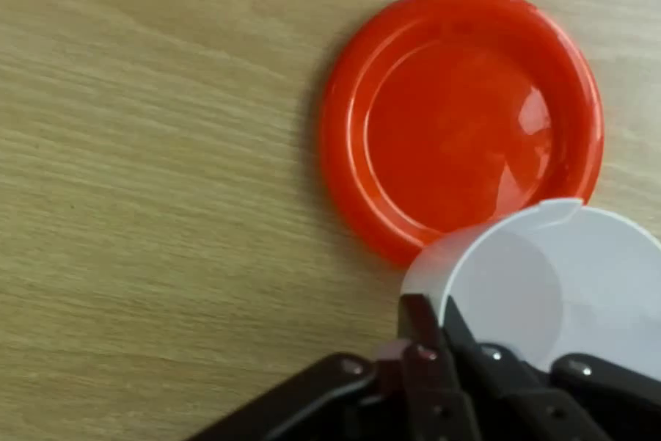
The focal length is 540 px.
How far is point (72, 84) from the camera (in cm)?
23.9
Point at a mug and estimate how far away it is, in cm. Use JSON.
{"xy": [563, 281], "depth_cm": 20.6}
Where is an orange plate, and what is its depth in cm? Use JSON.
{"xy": [462, 136], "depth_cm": 25.4}
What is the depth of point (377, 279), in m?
0.258
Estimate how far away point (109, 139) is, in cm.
24.1
